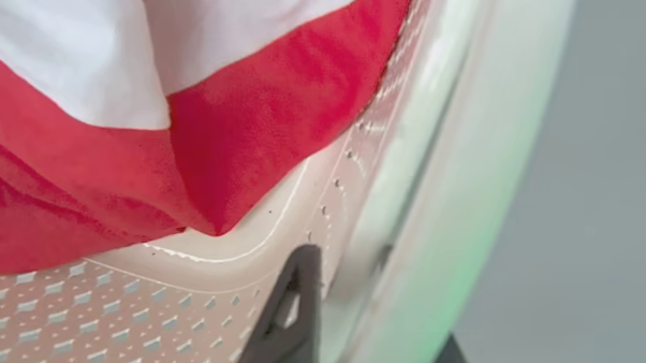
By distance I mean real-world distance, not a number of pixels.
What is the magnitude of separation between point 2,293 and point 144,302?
5.3cm

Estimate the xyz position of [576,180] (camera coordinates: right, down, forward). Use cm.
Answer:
(14.2, 0.0, 29.1)

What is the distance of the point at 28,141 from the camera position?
17.2cm

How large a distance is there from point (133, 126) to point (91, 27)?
3.1 cm

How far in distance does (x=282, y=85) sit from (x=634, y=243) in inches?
8.61

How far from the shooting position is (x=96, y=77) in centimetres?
16.7

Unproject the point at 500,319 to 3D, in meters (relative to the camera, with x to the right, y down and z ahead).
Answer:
(0.102, 0.080, 0.296)

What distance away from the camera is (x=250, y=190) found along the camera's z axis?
0.716 feet

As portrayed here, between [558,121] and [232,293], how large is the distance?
19.8 cm

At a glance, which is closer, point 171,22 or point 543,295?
point 171,22

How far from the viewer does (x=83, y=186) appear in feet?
0.593

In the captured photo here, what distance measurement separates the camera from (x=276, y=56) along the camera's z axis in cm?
21.3

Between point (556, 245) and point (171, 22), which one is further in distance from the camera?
point (556, 245)

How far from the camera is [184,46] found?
213 millimetres

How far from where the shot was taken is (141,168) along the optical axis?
178 mm

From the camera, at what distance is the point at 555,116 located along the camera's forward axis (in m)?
0.290

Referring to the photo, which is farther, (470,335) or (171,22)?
(470,335)

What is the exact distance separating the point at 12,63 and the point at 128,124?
39 millimetres

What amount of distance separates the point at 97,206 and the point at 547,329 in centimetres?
24.7

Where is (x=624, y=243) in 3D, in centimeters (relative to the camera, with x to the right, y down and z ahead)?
(17.0, 3.5, 28.9)

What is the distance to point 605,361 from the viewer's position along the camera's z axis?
29.0cm
